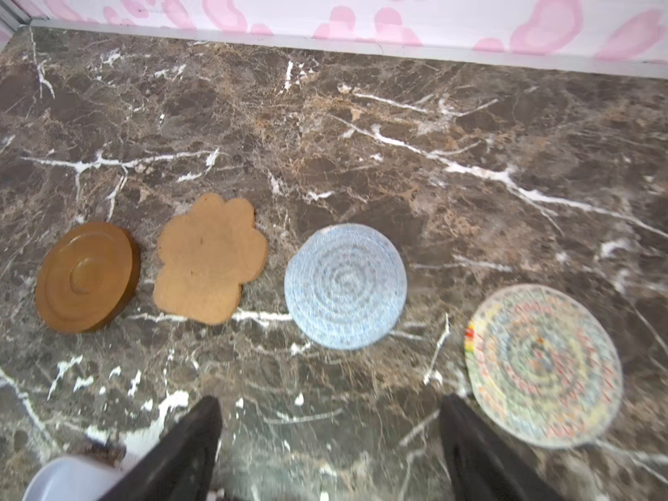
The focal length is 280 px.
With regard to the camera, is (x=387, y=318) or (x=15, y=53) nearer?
(x=387, y=318)

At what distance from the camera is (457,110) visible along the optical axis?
28.9 centimetres

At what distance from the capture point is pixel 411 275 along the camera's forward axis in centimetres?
25.0

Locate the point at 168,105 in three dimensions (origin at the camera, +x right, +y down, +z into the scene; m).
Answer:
(-0.206, -0.169, 0.345)

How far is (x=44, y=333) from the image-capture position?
28.2 cm

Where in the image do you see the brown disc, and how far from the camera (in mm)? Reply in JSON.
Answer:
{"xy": [87, 278], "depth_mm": 285}

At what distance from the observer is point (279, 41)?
0.350 meters

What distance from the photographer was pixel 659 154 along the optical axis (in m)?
0.251

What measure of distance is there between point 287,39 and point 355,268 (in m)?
0.294

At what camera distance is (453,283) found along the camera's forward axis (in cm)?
24.4

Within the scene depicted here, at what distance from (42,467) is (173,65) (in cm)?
42.9

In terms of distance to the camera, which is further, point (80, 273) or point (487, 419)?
point (80, 273)

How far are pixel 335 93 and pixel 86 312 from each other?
334mm

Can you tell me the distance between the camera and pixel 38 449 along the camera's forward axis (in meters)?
0.251

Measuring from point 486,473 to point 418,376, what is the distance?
168 millimetres

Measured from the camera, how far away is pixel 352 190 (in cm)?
28.1

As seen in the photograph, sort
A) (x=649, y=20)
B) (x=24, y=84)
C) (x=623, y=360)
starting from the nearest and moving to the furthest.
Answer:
(x=623, y=360) < (x=649, y=20) < (x=24, y=84)

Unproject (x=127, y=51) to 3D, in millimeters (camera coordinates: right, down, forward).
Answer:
(-287, -259, 383)
